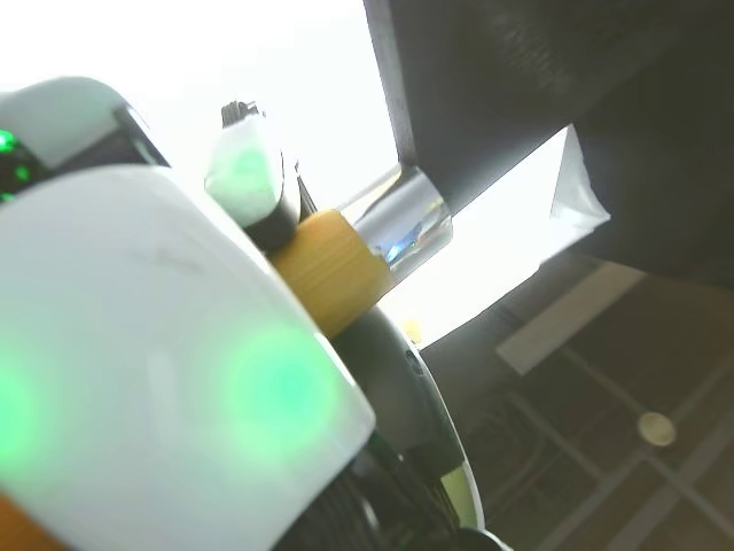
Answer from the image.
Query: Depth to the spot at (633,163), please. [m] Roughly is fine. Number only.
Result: 0.61
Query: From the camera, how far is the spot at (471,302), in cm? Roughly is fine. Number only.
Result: 72
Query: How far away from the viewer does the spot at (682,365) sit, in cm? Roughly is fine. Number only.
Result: 201
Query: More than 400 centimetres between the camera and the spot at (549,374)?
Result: Nope
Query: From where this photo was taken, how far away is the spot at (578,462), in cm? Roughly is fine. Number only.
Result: 187
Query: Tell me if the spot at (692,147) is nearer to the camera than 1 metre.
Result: Yep
